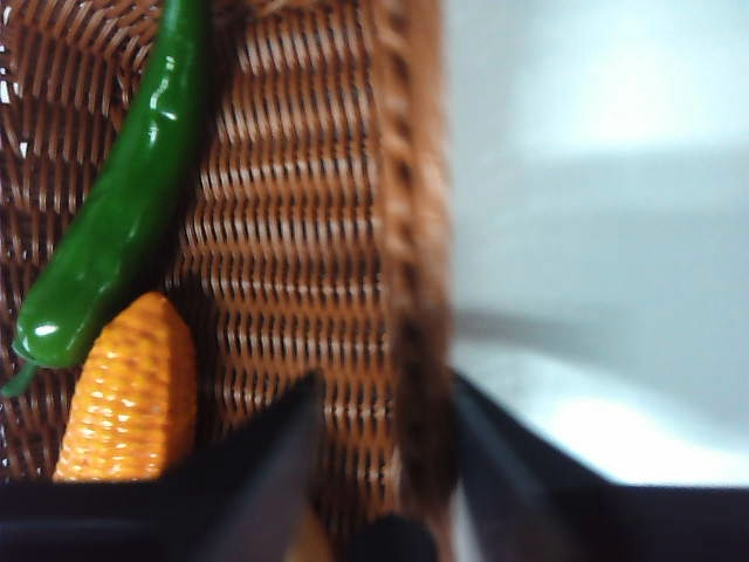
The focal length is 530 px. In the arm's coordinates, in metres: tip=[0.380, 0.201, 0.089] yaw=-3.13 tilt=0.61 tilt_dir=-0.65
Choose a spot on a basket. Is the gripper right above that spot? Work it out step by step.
Basket: at (306, 262)
Where the gripper would land: (390, 405)
Offset right in the image ≈ -0.058 m
Offset up in the image ≈ 0.035 m
Image right, in the arm's axes = (cos(yaw), sin(yaw)) = (cos(-3.13), sin(-3.13)) = (-1.000, -0.012)
Image up, in the arm's axes = (-sin(yaw), cos(yaw)) = (0.012, -1.000)
Move = offset right × image right + offset up × image up = -0.058 × (-1.000, -0.012) + 0.035 × (0.012, -1.000) = (0.058, -0.034) m
Goal = tip + move = (0.380, 0.201) + (0.058, -0.034) = (0.438, 0.167) m
Length of the move = √(0.058² + (-0.034)²) = 0.067 m
Lined up (within 0.02 m)? 0.067 ≥ 0.02, so no
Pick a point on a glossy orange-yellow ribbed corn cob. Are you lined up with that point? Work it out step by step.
Glossy orange-yellow ribbed corn cob: at (131, 426)
Where the gripper would land: (390, 405)
Offset right in the image ≈ -0.104 m
Offset up in the image ≈ -0.023 m
Image right, in the arm's axes = (cos(yaw), sin(yaw)) = (cos(-3.13), sin(-3.13)) = (-1.000, -0.012)
Image up, in the arm's axes = (-sin(yaw), cos(yaw)) = (0.012, -1.000)
Move = offset right × image right + offset up × image up = -0.104 × (-1.000, -0.012) + (-0.023) × (0.012, -1.000) = (0.104, 0.024) m
Goal = tip + move = (0.380, 0.201) + (0.104, 0.024) = (0.484, 0.225) m
Length of the move = √(0.104² + 0.024²) = 0.107 m
Lined up (within 0.02 m)? 0.107 ≥ 0.02, so no
